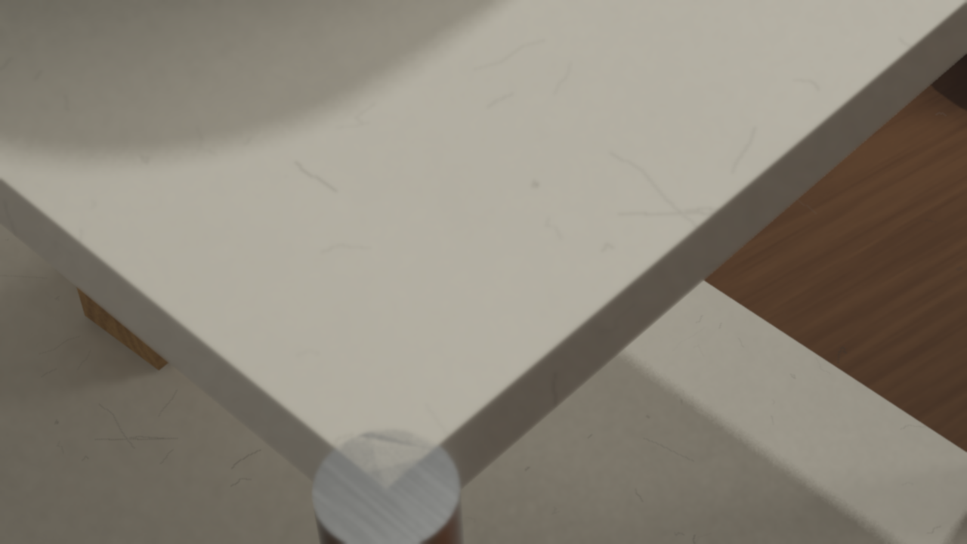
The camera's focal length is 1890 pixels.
**Question:** Taking 30 cm as the threshold, is the spot at pixel column 691, row 327 beyond it from the camera?
**Answer:** yes

**Question:** does the camera sit more than 110 cm from the spot at pixel column 190, row 392
**Answer:** no

**Question:** Seen from the camera, which is farther off, the spot at pixel column 747, row 325 or the spot at pixel column 342, row 282?
**Answer:** spot at pixel column 747, row 325

**Question:** What's the range from the camera to the spot at pixel column 176, row 467, in centimeters? Leave out the unit.
**Answer:** 48.2

